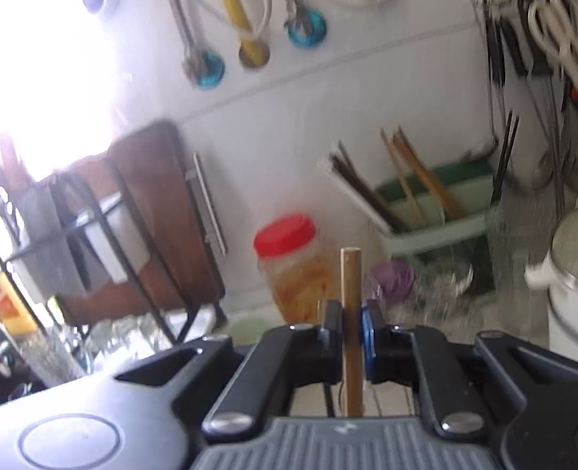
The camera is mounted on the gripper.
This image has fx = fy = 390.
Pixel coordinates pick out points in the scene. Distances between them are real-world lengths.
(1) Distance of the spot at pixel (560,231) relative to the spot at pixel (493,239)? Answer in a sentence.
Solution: That's roughly 11.2cm.
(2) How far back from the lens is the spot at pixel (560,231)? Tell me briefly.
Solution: Looks like 26.7cm.
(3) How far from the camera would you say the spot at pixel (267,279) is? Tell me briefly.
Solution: Approximately 56.6cm.
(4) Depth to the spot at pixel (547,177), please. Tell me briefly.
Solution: 42.9cm or so.
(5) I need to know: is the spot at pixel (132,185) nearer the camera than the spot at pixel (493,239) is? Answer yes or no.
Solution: No
